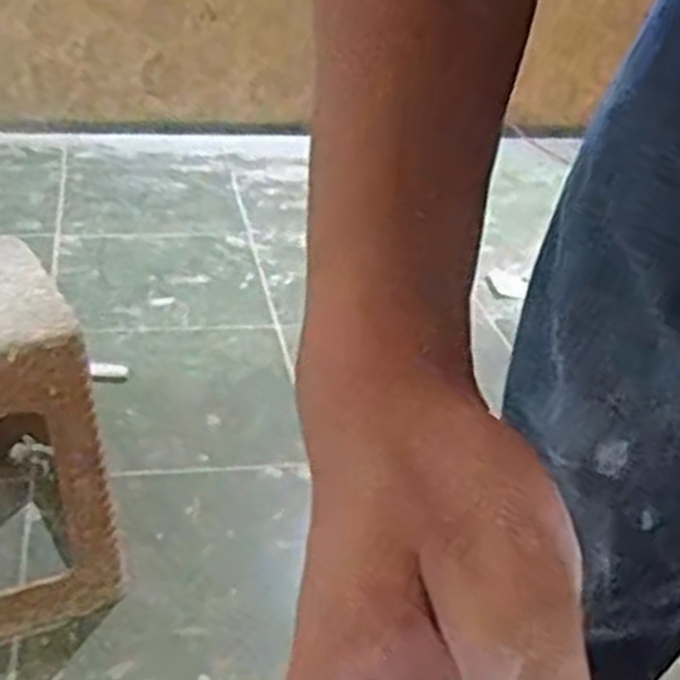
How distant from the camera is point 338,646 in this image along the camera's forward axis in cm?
18.7

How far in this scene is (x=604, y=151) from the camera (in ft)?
1.52

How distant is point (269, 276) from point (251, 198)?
1.478ft

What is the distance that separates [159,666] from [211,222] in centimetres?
126.6

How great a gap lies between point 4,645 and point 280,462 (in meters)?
0.48

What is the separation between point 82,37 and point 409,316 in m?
2.68

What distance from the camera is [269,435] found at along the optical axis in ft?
4.89

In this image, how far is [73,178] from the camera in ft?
7.88

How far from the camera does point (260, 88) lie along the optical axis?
262.1 centimetres

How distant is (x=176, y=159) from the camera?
2.55 m

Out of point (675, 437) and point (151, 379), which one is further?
point (151, 379)

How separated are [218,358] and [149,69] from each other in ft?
4.10

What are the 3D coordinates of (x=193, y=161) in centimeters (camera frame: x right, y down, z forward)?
(-38.5, -46.9, 252.7)

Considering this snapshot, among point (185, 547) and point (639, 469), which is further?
point (185, 547)

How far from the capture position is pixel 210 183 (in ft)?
7.86

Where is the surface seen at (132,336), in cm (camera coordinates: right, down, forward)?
(-37.7, -0.6, 174.5)

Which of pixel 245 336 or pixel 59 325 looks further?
pixel 245 336

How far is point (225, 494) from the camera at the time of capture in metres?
1.37

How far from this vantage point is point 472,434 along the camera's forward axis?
0.21 m

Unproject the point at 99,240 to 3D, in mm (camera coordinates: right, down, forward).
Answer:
(-522, -216, 2083)

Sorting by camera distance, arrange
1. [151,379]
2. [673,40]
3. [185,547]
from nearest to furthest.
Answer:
1. [673,40]
2. [185,547]
3. [151,379]

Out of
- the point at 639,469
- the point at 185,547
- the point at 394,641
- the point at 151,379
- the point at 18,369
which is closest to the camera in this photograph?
the point at 394,641
